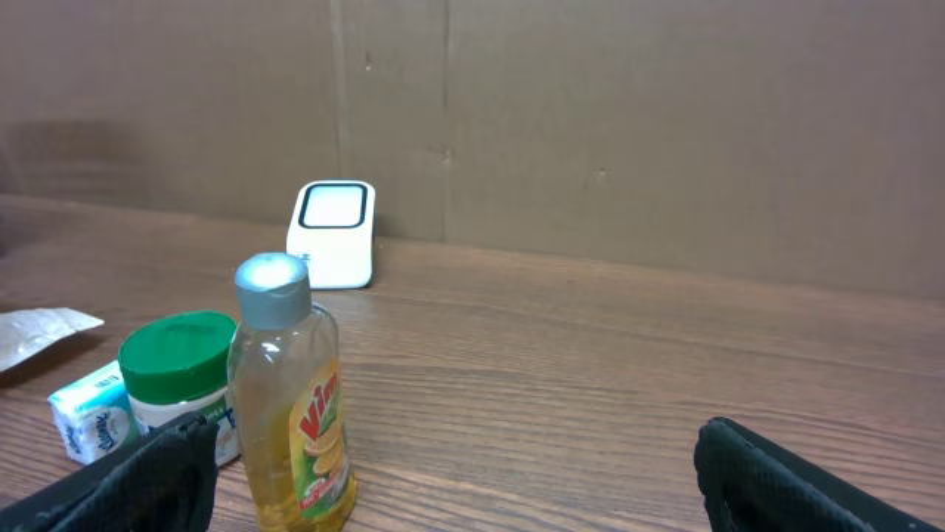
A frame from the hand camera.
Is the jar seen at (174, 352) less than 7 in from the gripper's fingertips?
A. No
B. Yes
A
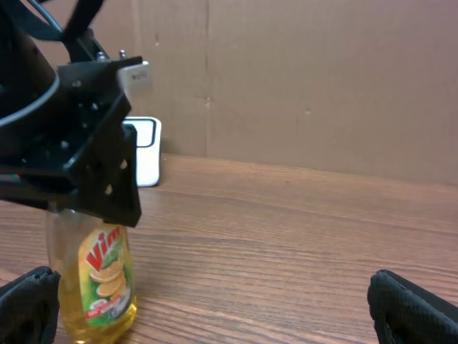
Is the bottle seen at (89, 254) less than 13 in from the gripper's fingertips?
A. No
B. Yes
B
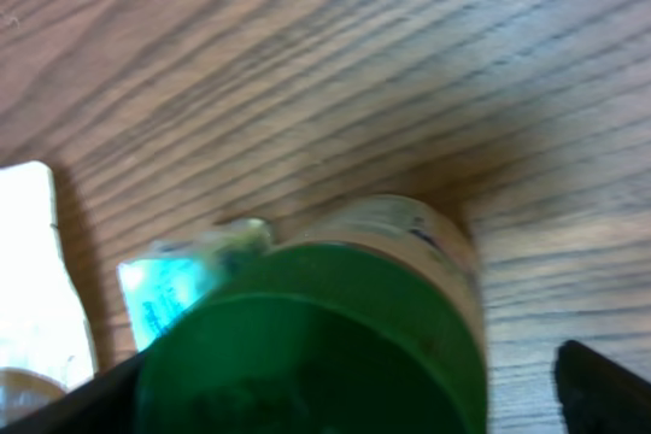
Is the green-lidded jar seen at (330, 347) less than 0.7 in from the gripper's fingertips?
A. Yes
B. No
B
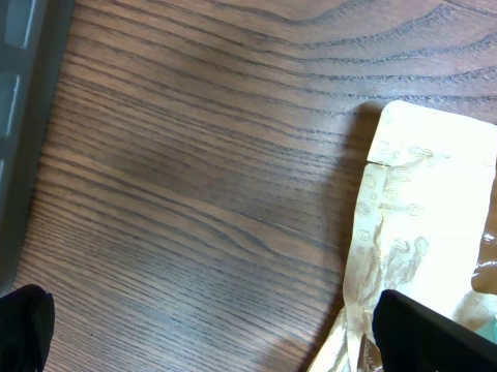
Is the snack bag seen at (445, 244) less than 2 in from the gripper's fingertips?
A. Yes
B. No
B
